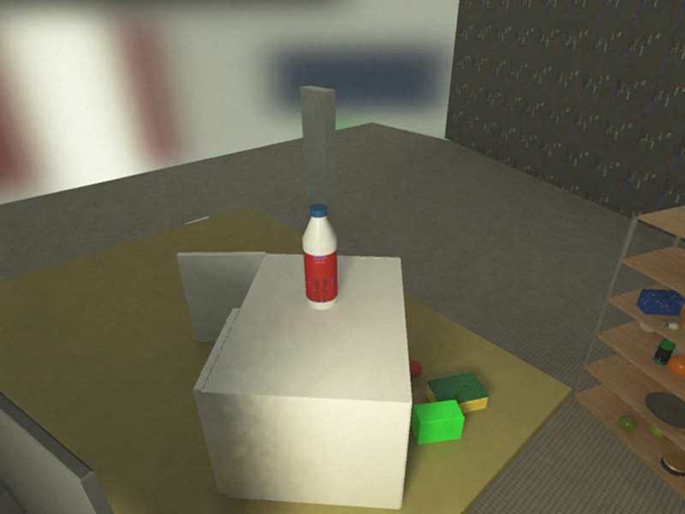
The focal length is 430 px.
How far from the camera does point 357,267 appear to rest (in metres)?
0.92

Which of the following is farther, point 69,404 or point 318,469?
point 69,404

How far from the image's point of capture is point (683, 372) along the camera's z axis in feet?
5.14

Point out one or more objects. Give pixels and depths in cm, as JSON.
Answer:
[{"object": "block", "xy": [437, 421], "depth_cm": 81.4}, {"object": "sponge", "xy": [459, 391], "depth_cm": 90.2}, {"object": "bottle", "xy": [320, 259], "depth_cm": 74.2}]

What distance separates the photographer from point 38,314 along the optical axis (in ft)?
3.97

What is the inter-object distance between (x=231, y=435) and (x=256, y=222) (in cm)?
114.1

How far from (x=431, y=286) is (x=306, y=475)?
219.2 cm

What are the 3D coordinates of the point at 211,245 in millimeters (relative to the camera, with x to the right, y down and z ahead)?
(-470, -41, 1555)

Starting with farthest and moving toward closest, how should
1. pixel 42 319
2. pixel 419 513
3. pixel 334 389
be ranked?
pixel 42 319
pixel 419 513
pixel 334 389

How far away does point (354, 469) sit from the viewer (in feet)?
2.25

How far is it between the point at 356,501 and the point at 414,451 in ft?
0.51

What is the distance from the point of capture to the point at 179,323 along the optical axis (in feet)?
3.84

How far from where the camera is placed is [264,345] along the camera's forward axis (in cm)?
71.1

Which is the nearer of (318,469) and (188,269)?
(318,469)

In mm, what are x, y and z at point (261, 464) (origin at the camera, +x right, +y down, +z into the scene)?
(-130, 334, 699)

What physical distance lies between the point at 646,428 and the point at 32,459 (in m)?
2.23

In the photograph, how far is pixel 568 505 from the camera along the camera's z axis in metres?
1.56

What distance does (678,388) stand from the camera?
5.113 feet
